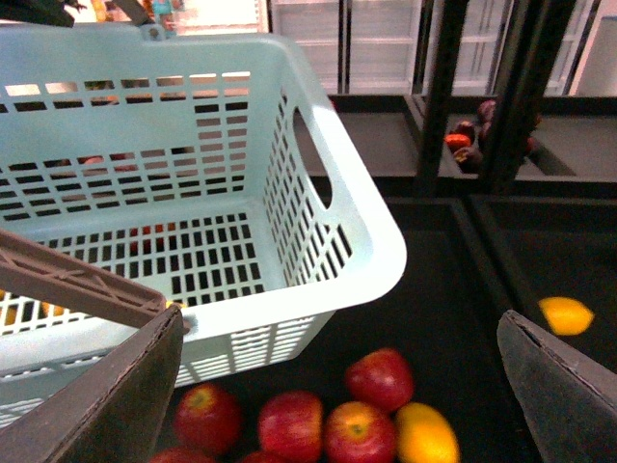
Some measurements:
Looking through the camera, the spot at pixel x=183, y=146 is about 39.1 cm away.
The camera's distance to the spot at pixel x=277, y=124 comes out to 37.4 cm.
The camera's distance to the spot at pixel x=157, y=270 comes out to 40.0 cm.
